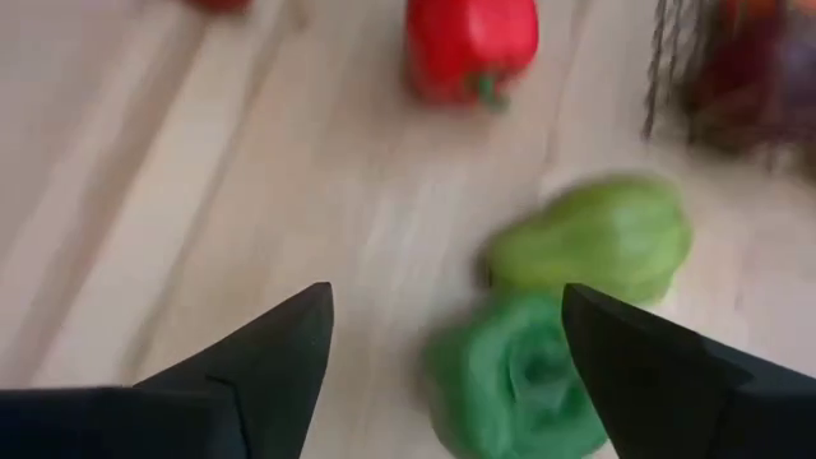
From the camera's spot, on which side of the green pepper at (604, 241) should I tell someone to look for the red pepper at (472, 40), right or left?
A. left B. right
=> A
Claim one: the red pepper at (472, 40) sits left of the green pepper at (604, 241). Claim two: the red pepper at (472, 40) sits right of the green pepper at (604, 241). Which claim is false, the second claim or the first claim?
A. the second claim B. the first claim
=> A
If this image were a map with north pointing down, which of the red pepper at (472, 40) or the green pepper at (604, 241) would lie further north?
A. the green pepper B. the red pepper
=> A
